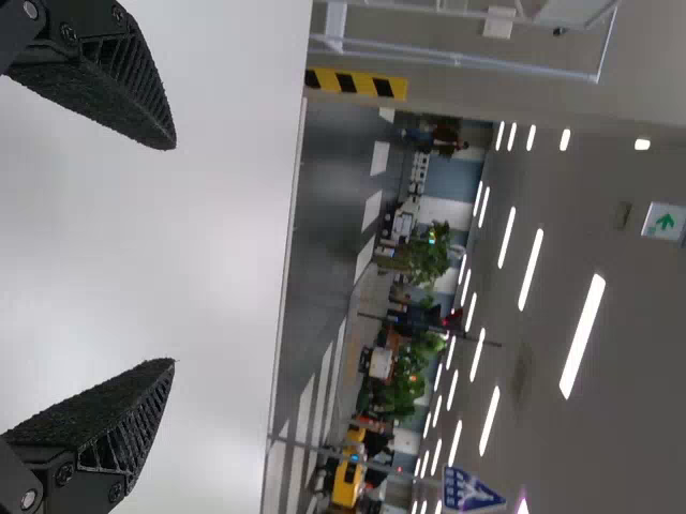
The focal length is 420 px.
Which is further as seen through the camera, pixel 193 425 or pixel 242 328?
pixel 242 328

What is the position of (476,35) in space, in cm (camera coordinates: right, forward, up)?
(61.2, 190.6, 99.2)

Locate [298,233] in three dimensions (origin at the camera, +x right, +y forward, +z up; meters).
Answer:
(-0.364, 3.521, 0.158)

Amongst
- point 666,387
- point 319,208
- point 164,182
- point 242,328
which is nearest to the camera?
point 164,182

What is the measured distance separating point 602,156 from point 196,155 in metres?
5.035

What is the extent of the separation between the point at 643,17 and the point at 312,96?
165.3 centimetres

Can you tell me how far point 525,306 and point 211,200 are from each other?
6.420 metres

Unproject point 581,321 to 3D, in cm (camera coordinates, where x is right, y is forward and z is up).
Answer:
(232.8, 406.8, -67.2)

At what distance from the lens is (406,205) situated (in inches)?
435.38

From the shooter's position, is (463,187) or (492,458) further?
(463,187)

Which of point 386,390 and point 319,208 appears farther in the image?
point 386,390

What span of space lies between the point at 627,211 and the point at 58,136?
4297mm

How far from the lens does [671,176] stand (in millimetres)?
3070

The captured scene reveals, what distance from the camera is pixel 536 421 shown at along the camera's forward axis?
4835mm

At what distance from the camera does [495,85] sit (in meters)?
1.935

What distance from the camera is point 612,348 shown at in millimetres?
3441

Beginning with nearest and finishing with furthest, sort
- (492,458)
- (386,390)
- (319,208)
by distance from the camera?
(319,208) → (492,458) → (386,390)

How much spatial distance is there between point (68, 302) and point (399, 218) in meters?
9.513

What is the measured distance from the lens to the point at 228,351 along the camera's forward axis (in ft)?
1.749

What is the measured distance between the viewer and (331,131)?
12.993ft

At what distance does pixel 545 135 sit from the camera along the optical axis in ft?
22.538

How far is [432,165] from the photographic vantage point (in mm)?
11022

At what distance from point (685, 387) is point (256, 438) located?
2.911 meters
